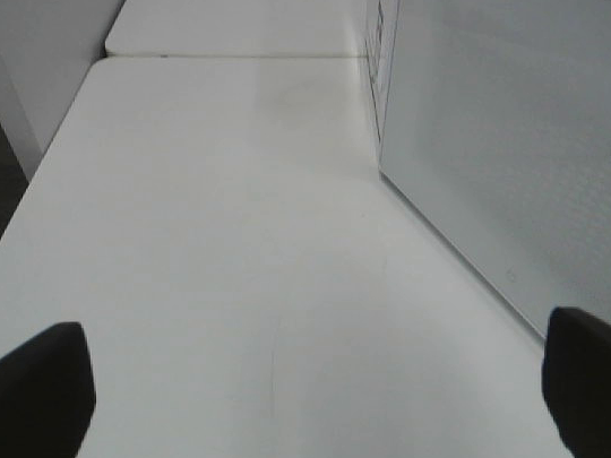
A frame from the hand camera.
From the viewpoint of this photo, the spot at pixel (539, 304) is 41.3 centimetres away.
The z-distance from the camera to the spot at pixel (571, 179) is 34.4 centimetres.
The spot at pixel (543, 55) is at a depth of 32.8 centimetres.
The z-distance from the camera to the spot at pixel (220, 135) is 60.0 centimetres.
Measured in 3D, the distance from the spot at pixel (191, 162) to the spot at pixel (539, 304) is 35.1 centimetres.
